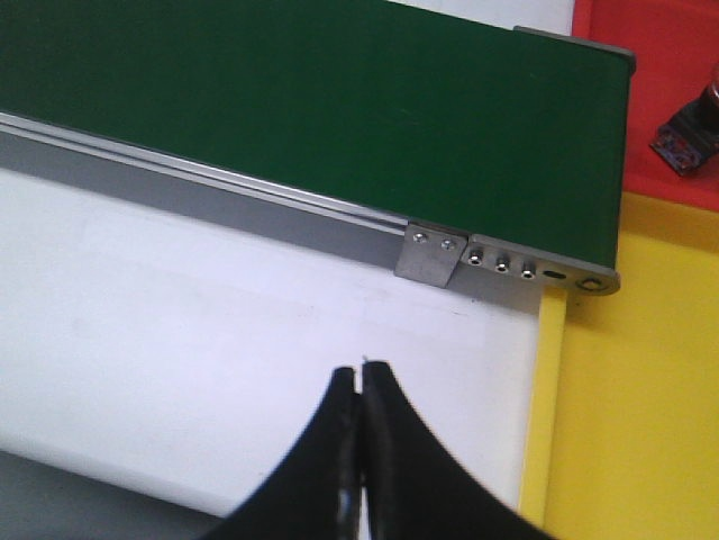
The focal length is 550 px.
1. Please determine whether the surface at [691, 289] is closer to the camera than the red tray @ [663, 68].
yes
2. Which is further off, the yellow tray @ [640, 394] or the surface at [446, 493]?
the yellow tray @ [640, 394]
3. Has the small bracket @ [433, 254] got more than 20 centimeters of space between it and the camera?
yes
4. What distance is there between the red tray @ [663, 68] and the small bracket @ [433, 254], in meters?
approximately 0.274 meters
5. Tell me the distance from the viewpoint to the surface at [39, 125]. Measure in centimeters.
approximately 30.9 centimeters
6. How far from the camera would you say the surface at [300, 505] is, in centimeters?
approximately 6.7 centimeters
